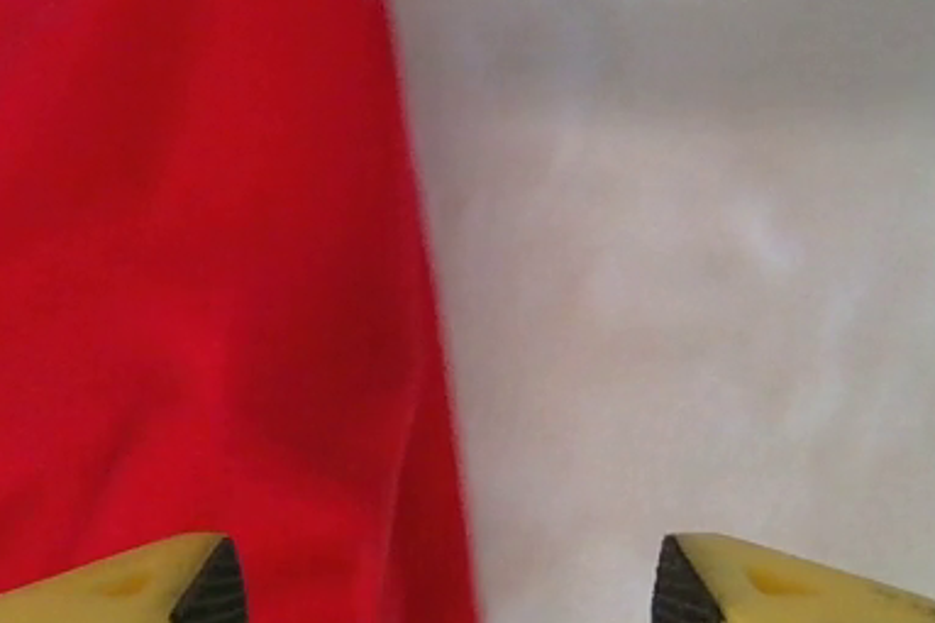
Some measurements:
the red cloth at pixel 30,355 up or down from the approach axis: Down
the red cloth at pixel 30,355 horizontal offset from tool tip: Left 7.2 cm
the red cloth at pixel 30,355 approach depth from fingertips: 7.0 cm
